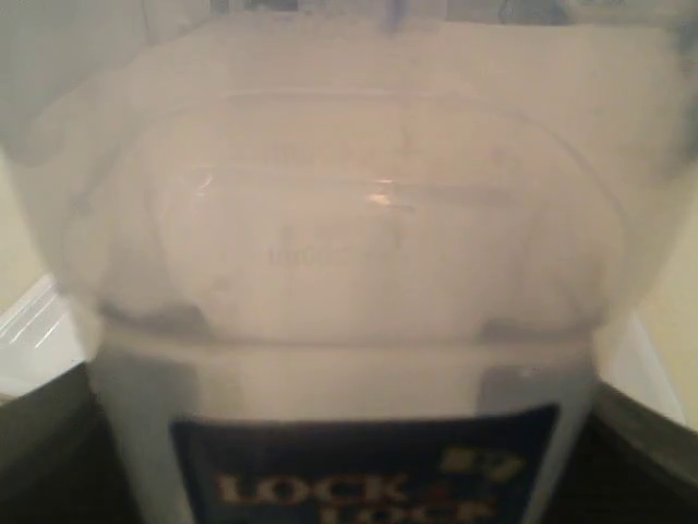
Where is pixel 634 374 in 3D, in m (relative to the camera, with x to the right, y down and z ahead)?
(0.108, 0.052, 0.203)

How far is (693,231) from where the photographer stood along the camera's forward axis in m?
0.291

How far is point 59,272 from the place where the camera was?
26.0cm

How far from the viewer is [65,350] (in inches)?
8.55

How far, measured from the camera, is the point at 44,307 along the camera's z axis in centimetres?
23.7

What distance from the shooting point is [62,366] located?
0.210 meters

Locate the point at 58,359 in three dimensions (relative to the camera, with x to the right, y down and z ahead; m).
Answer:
(-0.113, 0.048, 0.213)

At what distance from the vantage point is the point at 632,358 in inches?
8.29

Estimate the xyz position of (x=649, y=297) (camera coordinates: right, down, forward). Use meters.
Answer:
(0.137, 0.027, 0.245)

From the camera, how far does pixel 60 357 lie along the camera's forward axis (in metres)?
0.214

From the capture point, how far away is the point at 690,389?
0.200 metres

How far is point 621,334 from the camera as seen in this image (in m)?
0.222
